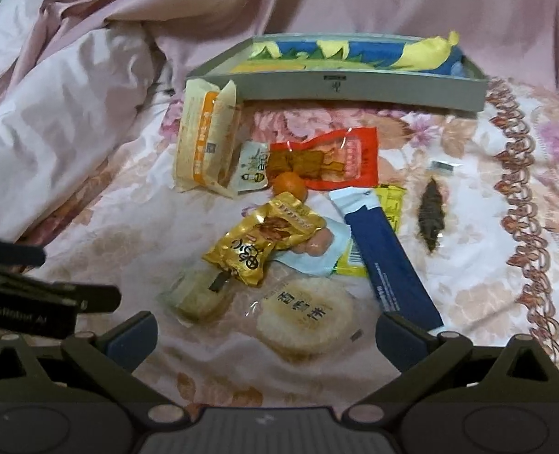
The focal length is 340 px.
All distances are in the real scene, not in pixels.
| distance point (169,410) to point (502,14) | 73.0 cm. |
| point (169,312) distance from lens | 26.6 cm. |
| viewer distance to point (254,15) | 52.2 cm. |
